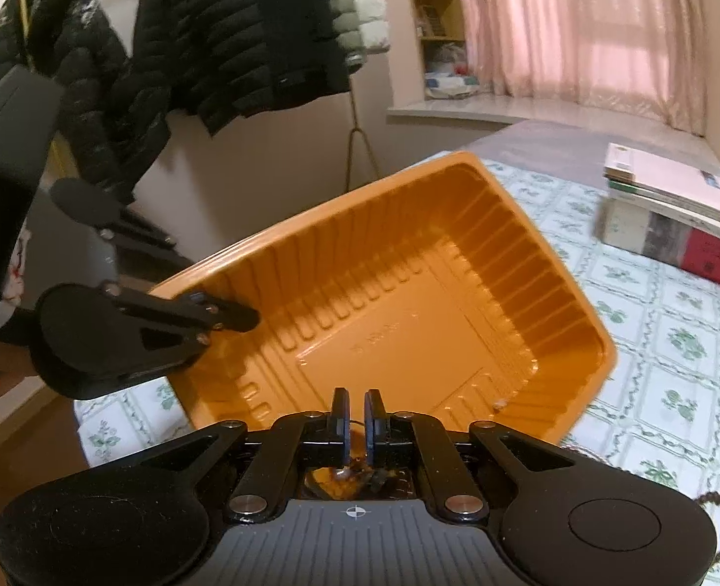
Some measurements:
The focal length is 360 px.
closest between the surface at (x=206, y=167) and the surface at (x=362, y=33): The surface at (x=362, y=33).
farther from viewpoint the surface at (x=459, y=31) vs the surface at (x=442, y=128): The surface at (x=459, y=31).
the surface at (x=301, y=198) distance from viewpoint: 1.60 m.
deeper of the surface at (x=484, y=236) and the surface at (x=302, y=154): The surface at (x=302, y=154).
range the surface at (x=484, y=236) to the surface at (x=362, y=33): 0.92 m.
